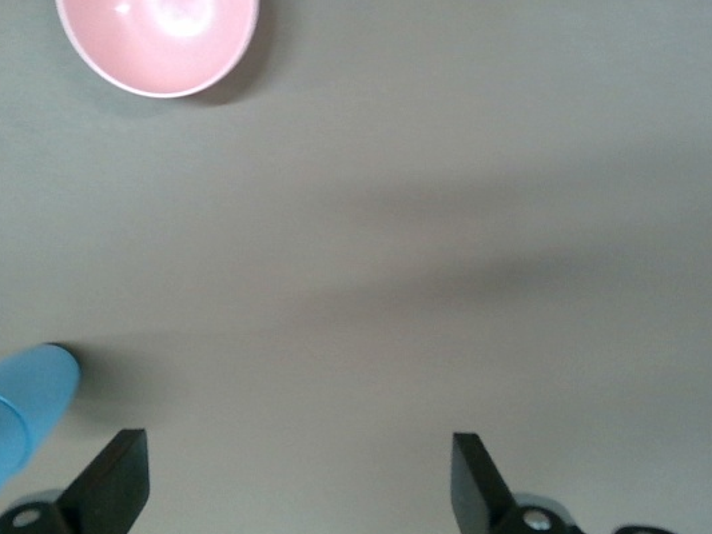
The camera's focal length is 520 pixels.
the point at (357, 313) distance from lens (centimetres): 47.1
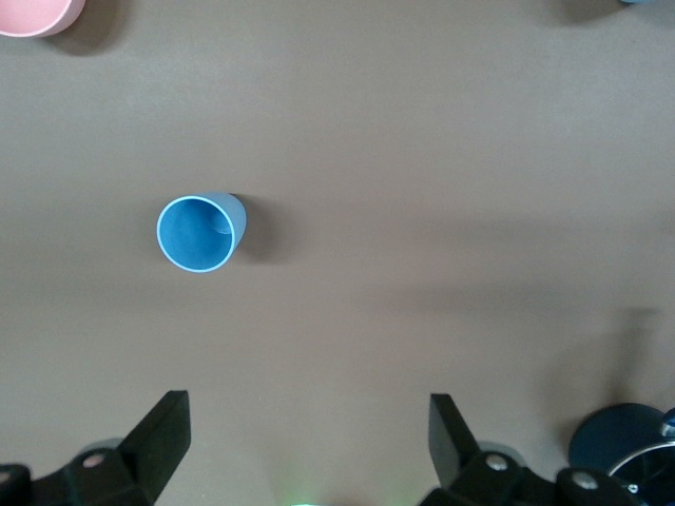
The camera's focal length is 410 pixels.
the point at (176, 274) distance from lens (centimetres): 52.7
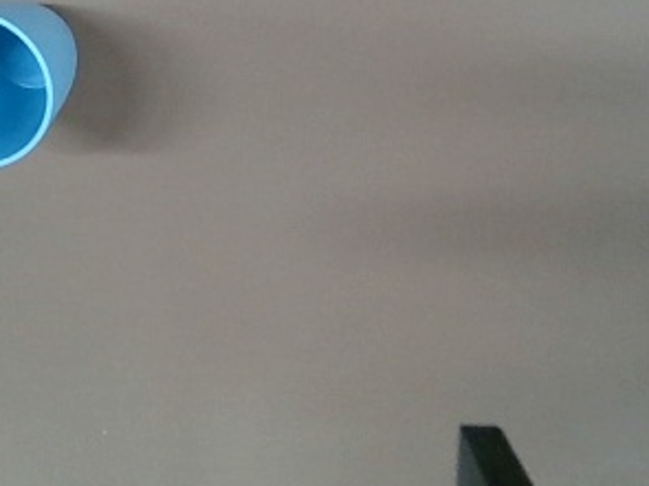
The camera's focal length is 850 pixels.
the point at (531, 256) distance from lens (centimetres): 55.4
